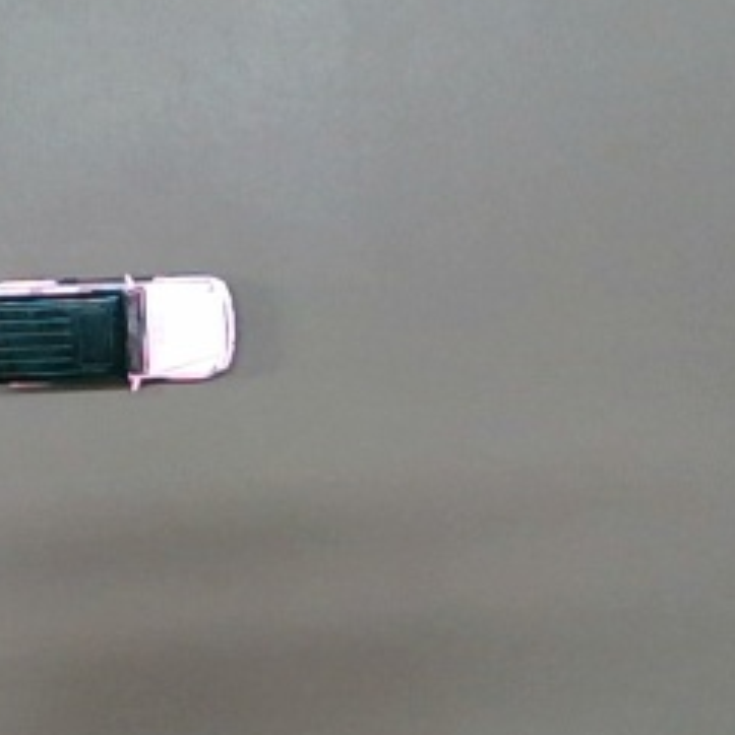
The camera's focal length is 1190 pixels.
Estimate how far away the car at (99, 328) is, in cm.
57.8
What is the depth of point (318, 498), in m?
0.62
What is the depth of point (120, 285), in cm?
57.8
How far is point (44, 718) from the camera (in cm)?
63.9
